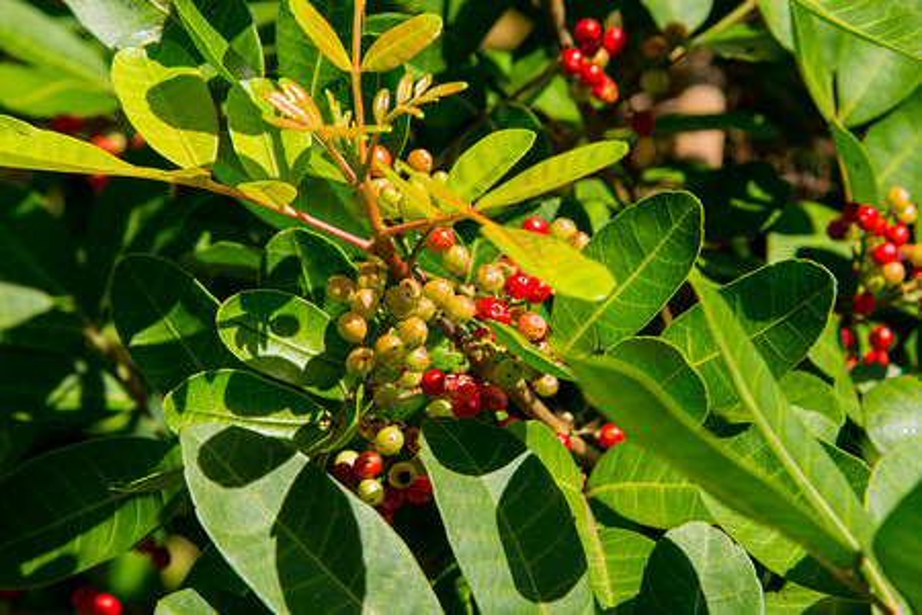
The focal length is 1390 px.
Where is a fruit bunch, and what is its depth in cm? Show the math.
Position in the image: (595, 58)
Opposite edges: (593, 19), (599, 99)
Span in the image = sqrt((599 - 593)^2 + (99 - 19)^2) = 80 px
Real span ≈ 2.1 cm
Distance = focal length * real span / span in the image = 1390 * 2.1 / 80 = 36.5 cm
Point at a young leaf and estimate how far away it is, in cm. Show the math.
Position in the image: (636, 271)
Opposite edges: (568, 353), (691, 195)
Span in the image = sqrt((691 - 568)^2 + (353 - 195)^2) = 200 px
Real span ≈ 3.8 cm
Distance = focal length * real span / span in the image = 1390 * 3.8 / 200 = 26.4 cm
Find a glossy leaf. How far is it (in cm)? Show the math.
Position in the image: (759, 322)
Opposite edges: (695, 367), (830, 275)
Span in the image = sqrt((830 - 695)^2 + (367 - 275)^2) = 163 px
Real span ≈ 3.2 cm
Distance = focal length * real span / span in the image = 1390 * 3.2 / 163 = 27.3 cm
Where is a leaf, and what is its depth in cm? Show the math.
Position in the image: (701, 454)
Opposite edges: (572, 359), (853, 564)
Span in the image = sqrt((853 - 572)^2 + (564 - 359)^2) = 348 px
Real span ≈ 5.2 cm
Distance = focal length * real span / span in the image = 1390 * 5.2 / 348 = 20.8 cm
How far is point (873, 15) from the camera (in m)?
0.282
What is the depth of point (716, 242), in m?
0.380
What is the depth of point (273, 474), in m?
0.255
